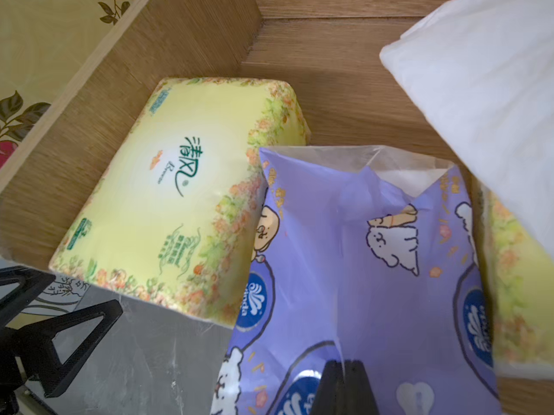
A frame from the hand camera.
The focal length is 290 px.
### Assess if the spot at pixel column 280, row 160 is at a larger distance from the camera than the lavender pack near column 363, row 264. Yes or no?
yes

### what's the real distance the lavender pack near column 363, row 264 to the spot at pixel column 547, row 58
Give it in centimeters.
8.6 cm

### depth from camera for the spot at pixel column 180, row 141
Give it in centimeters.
16.8 cm

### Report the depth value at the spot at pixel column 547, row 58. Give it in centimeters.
7.6 cm

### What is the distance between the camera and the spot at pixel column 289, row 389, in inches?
3.5 in

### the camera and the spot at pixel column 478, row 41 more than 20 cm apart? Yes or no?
no

